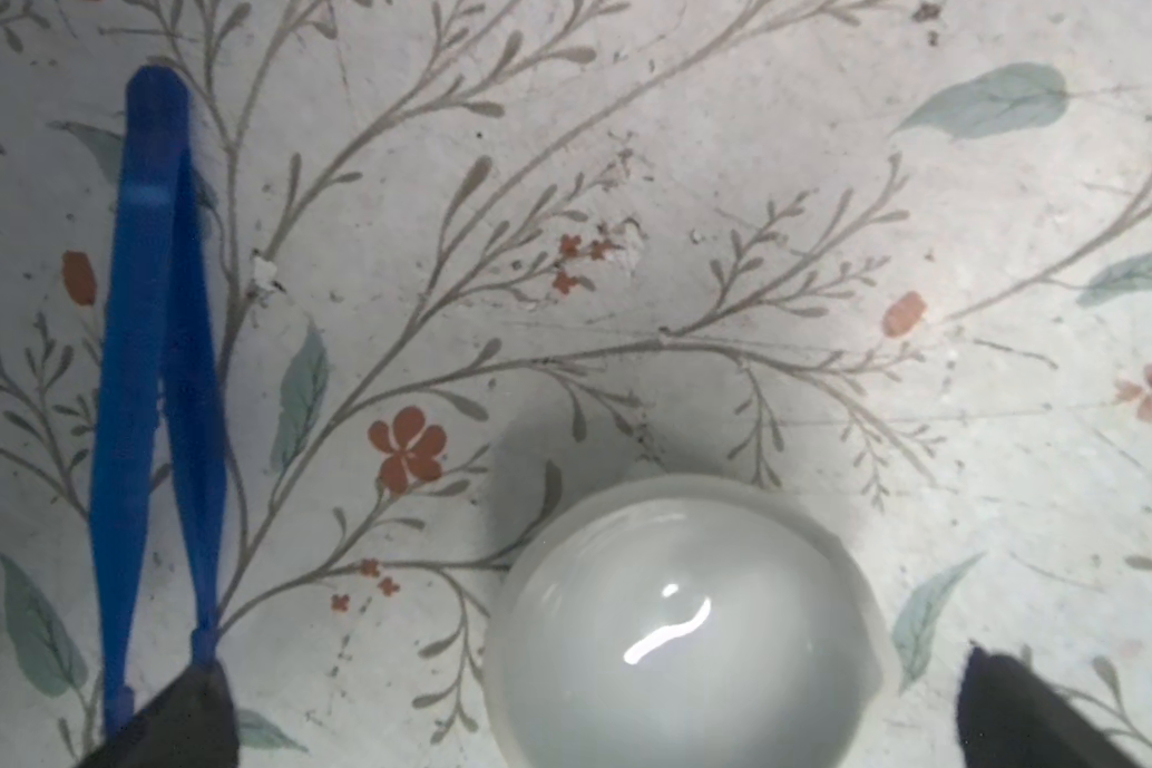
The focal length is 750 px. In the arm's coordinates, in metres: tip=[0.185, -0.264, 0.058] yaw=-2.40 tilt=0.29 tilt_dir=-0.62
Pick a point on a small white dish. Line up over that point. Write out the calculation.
Small white dish: pixel (684, 664)
Going straight down, the gripper lands at: (607, 514)
Offset right in the picture: about 0.014 m
Offset up in the picture: about -0.023 m
Picture right, in the arm's axes = (cos(yaw), sin(yaw)) = (cos(-2.40), sin(-2.40)) = (-0.737, -0.675)
Picture up, in the arm's axes = (-sin(yaw), cos(yaw)) = (0.675, -0.737)
Move = offset right * picture right + offset up * picture up = 0.014 * (-0.737, -0.675) + (-0.023) * (0.675, -0.737) = (-0.026, 0.008) m
New position = tip + move = (0.185, -0.264) + (-0.026, 0.008) = (0.159, -0.256) m
Length of the move = sqrt((-0.026)^2 + 0.008^2) = 0.027 m
Already lined up (within 0.02 m)? 0.027 >= 0.02, so no
